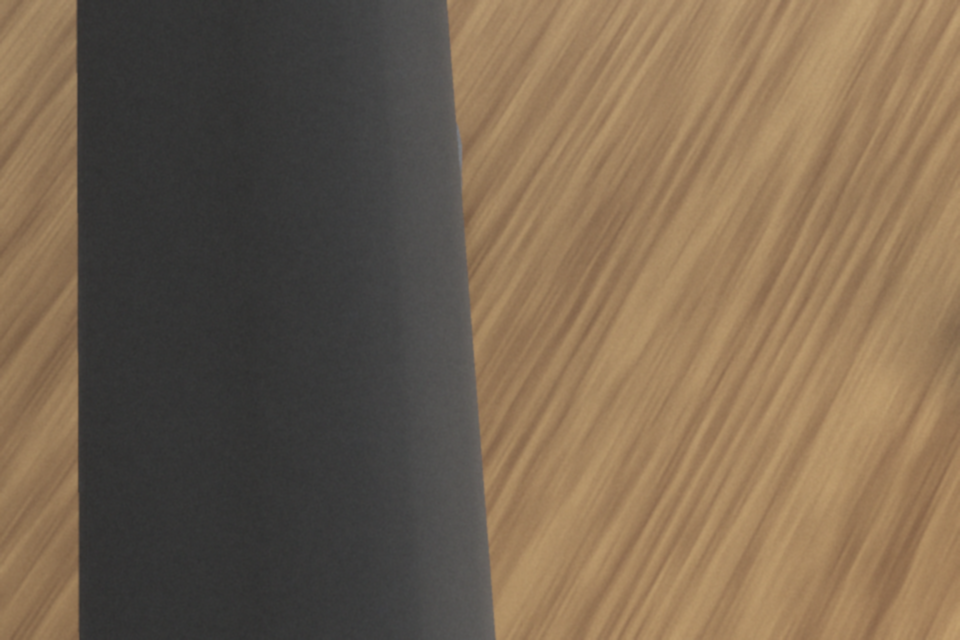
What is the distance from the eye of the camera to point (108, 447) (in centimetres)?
35.0

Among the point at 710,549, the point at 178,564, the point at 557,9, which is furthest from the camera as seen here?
the point at 557,9

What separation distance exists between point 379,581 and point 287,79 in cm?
7.6

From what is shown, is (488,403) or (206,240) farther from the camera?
(488,403)

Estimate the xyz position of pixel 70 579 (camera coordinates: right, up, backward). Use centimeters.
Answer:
(-15.0, -9.5, -93.1)

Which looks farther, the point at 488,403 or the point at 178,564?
the point at 488,403

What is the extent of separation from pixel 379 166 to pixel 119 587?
7.1cm

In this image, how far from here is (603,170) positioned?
1018 millimetres

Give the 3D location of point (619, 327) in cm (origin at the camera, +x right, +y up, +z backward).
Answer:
(5.4, -0.3, -98.3)

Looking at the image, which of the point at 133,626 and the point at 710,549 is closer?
the point at 133,626

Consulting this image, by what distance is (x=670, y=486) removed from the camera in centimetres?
95.0

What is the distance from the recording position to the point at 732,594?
92.9cm

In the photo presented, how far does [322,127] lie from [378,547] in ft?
0.207

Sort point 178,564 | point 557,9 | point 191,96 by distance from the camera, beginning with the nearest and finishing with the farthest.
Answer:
point 178,564
point 191,96
point 557,9

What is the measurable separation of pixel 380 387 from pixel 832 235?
2.218 ft

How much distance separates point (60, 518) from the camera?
0.943 meters

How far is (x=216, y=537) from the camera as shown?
0.333m

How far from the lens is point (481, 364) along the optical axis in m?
0.975

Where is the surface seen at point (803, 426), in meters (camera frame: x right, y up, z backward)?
(0.123, -0.040, -0.962)

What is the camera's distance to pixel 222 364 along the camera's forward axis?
13.50 inches

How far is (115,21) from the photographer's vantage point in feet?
1.235

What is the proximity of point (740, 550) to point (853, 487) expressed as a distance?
0.051m
